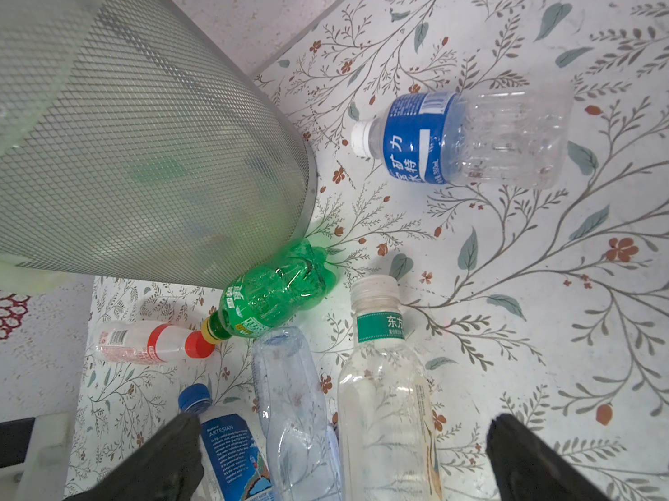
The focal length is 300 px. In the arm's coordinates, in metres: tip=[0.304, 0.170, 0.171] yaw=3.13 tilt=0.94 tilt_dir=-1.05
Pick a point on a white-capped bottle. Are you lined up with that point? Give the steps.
White-capped bottle: pixel (384, 418)
Spot straight below the gripper: (472, 395)
Offset right in the picture: about -0.043 m
Offset up in the picture: about -0.012 m
Picture right, in the arm's axes = (cos(yaw), sin(yaw)) = (cos(3.13), sin(3.13)) = (-1.000, 0.012)
Picture up, in the arm's axes = (-sin(yaw), cos(yaw)) = (-0.012, -1.000)
Move = offset right * picture right + offset up * picture up = -0.043 * (-1.000, 0.012) + (-0.012) * (-0.012, -1.000) = (0.043, 0.011) m
New position = tip + move = (0.304, 0.170) + (0.043, 0.011) = (0.347, 0.181) m
Length of the move = sqrt(0.043^2 + 0.011^2) = 0.044 m
Lined up (within 0.02 m)? 0.044 >= 0.02, so no
